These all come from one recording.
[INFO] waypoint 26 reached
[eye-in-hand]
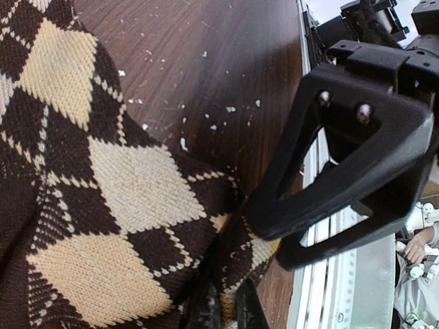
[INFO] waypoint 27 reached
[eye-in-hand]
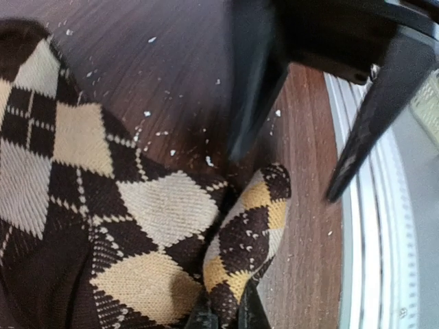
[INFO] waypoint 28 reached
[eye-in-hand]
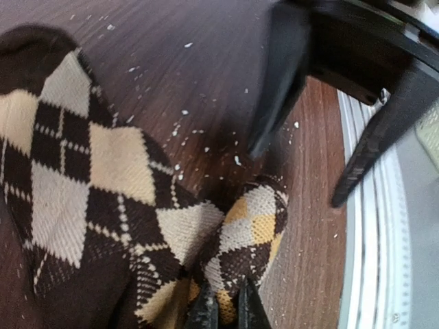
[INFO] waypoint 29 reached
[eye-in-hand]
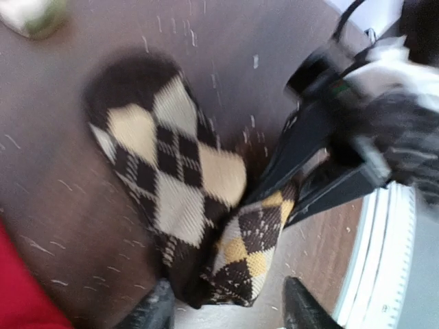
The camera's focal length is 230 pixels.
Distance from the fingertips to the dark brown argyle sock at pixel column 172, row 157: 3.8 inches.
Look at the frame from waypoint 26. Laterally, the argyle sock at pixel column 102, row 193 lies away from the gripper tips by 1.7 inches to the left.
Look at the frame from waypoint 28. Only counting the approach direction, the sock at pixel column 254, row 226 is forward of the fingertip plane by 0.4 inches.
